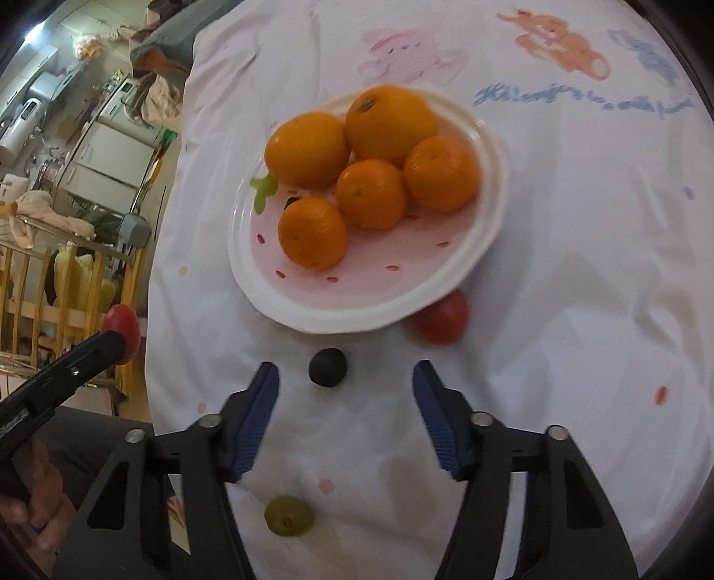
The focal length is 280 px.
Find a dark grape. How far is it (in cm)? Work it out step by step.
Pixel: (329, 366)
Opposite edges: (308, 367), (347, 367)
Size in pixels = 347 - 308 = 39 px
Real size ≈ 2.3 cm
Depth = focal length · real size / size in pixels = 280 · 2.3 / 39 = 16.5 cm
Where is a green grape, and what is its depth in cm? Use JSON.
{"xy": [289, 515], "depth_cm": 12.1}
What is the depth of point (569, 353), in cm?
10.2
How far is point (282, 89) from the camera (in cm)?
24.3
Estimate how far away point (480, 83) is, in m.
0.146
